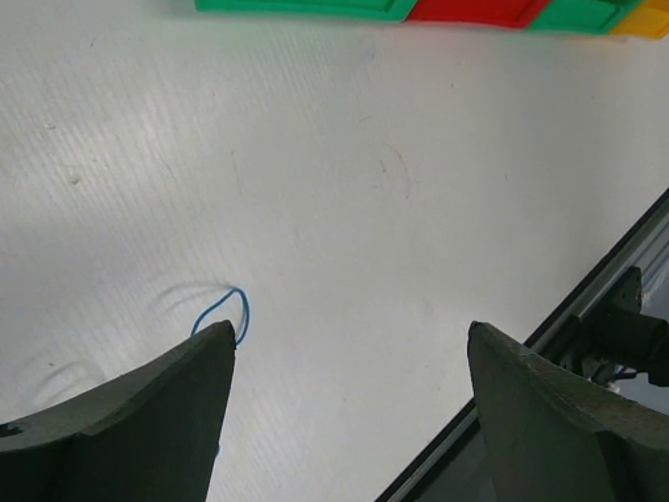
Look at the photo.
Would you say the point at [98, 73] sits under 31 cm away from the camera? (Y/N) Y
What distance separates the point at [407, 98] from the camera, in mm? Depth: 344 mm.
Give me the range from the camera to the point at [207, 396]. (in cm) I'd estimate 12.5 cm.
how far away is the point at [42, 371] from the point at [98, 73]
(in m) approx 0.133 m
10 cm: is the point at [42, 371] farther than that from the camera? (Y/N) Y
